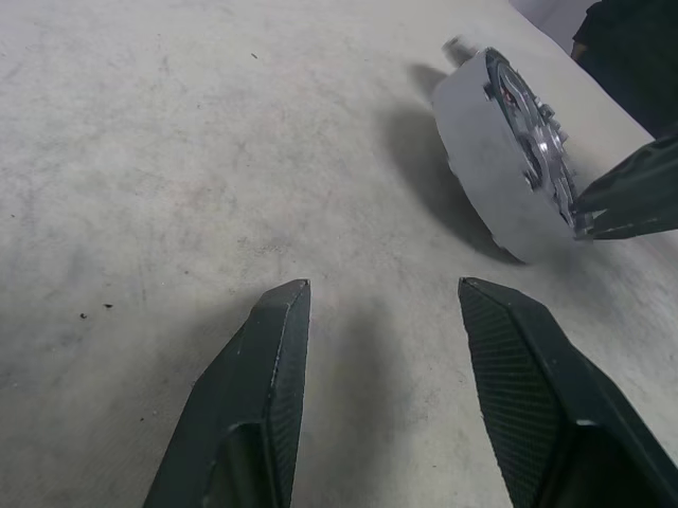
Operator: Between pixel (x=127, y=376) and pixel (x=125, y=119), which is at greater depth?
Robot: Pixel (x=125, y=119).
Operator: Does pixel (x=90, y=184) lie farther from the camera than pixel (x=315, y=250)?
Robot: No.
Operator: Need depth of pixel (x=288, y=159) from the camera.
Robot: 13.9 centimeters.
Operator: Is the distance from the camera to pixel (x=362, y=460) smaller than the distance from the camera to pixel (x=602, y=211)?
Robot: Yes.
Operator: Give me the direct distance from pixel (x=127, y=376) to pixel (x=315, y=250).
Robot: 5.9 centimeters.
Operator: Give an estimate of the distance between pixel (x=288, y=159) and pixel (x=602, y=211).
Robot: 12.8 centimeters.
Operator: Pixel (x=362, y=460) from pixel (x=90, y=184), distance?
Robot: 9.1 centimeters.
